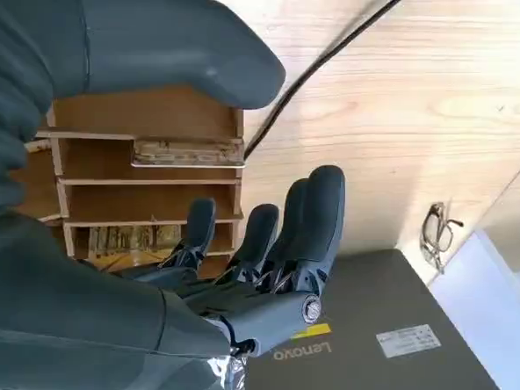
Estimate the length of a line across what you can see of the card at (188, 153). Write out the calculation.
Actual span ≈ 5.6 cm
Opposite edges: (133, 152), (242, 154)
Span in pixels = √((242 − 133)² + (154 − 152)²) = 109 px
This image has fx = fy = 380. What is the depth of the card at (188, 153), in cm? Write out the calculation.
Distance from the camera = focal length × actual span / span in pixels = 380 × 5.6 / 109 = 19.5 cm
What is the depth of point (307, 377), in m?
0.368
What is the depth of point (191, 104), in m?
0.224
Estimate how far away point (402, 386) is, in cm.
36.4
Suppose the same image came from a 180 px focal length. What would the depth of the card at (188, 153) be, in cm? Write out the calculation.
Distance from the camera = focal length × actual span / span in pixels = 180 × 5.6 / 109 = 9.2 cm
